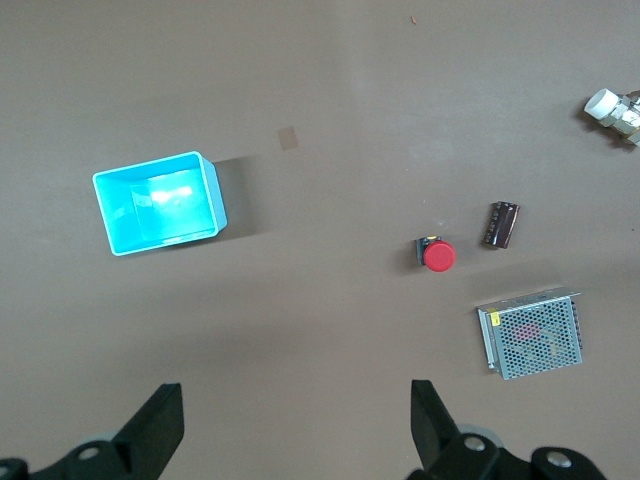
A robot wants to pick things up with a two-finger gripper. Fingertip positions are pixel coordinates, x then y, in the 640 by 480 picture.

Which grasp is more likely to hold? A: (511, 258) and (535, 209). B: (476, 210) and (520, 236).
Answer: B

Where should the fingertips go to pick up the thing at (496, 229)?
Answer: [[487, 248], [510, 199]]

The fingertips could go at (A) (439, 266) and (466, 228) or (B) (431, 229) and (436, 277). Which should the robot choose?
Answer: B

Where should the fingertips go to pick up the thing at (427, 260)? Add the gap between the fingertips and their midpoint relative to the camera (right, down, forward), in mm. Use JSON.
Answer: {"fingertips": [[422, 273], [445, 234]], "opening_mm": 58, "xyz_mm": [143, 12, 502]}

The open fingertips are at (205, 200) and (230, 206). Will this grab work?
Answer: Yes

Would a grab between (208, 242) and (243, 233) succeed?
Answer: No

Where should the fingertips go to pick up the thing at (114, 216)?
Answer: [[140, 156], [148, 183]]

